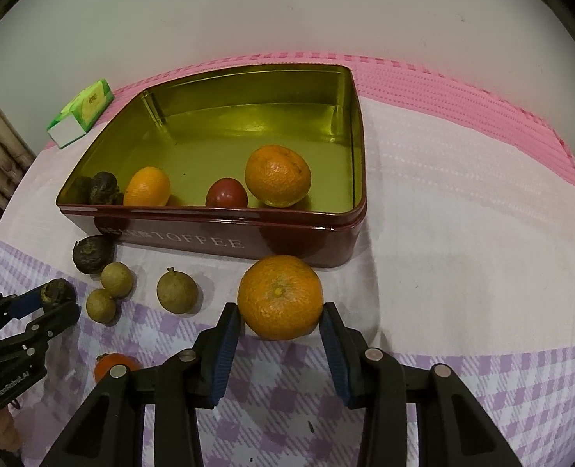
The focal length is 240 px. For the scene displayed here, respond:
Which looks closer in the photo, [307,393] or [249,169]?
[307,393]

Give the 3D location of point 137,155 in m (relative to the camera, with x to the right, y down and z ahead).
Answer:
(-0.161, -0.088, 0.215)

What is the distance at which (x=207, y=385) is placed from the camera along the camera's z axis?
62 mm

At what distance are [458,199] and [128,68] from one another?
0.60 meters

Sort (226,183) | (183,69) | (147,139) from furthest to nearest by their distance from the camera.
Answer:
1. (183,69)
2. (147,139)
3. (226,183)

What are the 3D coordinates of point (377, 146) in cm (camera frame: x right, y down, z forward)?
(7.8, -7.5, 18.7)

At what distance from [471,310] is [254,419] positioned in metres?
0.14

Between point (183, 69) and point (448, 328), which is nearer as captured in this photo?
point (448, 328)

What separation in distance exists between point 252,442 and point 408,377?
89 millimetres

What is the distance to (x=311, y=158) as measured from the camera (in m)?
0.18

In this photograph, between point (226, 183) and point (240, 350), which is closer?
point (240, 350)

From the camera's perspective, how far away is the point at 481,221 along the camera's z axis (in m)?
0.14

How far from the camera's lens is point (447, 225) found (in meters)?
0.14

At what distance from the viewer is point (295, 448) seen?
0.09 m

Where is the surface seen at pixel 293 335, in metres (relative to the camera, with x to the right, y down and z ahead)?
(0.003, 0.046, 0.101)

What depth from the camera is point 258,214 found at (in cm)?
10.1

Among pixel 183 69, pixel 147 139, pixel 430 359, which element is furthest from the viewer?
pixel 183 69

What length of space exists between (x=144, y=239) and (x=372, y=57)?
1.323 ft

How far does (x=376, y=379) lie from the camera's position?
6.4 cm

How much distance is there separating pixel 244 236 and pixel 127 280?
0.292 ft

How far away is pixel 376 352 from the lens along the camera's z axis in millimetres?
75

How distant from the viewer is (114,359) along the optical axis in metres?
0.10

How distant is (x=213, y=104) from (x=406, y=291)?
0.26 meters
